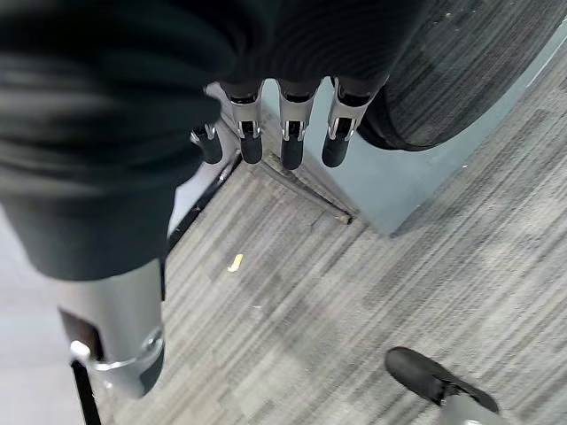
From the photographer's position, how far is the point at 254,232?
827 mm

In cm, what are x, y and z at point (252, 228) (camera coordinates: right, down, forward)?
(-5.4, 0.9, 83.5)

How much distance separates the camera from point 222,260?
865mm

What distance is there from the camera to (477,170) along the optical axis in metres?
0.587

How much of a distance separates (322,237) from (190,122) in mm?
669

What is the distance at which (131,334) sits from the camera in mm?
73

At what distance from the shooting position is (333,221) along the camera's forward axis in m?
0.712

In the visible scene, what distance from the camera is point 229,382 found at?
0.755 meters

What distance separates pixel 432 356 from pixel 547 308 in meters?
0.208

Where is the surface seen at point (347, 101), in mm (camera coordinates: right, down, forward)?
(32, -51, 115)

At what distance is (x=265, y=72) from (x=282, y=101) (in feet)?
0.175

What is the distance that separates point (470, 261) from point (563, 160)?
0.816 ft

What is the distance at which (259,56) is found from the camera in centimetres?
7.3

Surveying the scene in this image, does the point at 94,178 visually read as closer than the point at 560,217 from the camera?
Yes

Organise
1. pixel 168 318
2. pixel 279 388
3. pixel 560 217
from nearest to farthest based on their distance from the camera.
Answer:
pixel 560 217 < pixel 279 388 < pixel 168 318

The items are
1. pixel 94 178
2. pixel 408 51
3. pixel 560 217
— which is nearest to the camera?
pixel 94 178

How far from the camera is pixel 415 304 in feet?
1.919

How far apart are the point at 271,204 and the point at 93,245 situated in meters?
0.762

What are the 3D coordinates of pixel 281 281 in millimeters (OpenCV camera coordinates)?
(30, 148, 747)

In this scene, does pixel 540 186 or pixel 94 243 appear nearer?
pixel 94 243

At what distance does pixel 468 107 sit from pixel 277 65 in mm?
374

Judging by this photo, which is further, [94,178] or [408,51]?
[408,51]

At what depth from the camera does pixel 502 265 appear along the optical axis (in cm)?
52.9
